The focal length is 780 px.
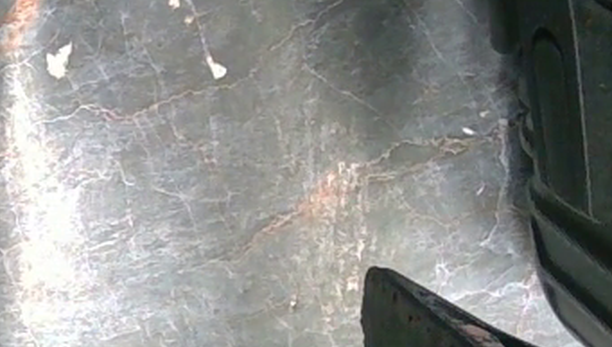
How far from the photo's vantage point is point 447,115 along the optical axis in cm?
26.4

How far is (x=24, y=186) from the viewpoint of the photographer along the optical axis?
9.18 inches

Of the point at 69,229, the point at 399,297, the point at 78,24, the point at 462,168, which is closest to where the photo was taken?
the point at 399,297

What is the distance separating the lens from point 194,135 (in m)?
0.24

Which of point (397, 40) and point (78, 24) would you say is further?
point (397, 40)

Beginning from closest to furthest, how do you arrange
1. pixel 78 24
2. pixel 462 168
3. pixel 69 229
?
pixel 78 24, pixel 69 229, pixel 462 168

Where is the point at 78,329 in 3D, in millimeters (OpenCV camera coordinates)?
(-78, 53, 255)

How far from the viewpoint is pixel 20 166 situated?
231mm

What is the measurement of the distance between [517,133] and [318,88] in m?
0.07

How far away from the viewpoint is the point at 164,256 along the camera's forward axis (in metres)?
0.25

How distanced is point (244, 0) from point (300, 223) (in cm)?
7.6

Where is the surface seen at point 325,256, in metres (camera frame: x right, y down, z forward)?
(0.005, 0.028, 0.270)

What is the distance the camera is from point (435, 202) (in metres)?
0.27

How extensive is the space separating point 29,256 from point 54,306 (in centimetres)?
2.0

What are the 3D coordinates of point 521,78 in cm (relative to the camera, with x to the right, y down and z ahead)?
(6.6, -3.0, 26.6)

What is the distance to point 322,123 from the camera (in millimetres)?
253

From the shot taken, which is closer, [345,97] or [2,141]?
[2,141]

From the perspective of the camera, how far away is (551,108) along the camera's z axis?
7.23 inches

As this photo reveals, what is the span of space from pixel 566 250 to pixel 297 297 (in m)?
0.09

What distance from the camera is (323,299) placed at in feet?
0.91

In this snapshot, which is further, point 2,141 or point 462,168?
point 462,168

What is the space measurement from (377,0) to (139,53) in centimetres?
7.4

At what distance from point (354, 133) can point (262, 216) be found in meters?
0.04
